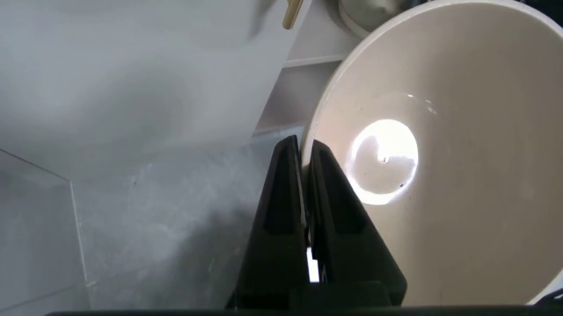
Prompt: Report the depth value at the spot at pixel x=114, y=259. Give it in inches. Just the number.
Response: 25.5

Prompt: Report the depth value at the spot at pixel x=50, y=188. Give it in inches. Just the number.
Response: 22.1

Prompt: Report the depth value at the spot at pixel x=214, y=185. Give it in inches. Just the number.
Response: 29.7

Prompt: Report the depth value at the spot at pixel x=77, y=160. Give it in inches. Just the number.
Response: 19.6

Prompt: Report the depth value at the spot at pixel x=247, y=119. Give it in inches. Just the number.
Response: 21.5

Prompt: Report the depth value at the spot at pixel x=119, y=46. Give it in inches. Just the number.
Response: 10.3

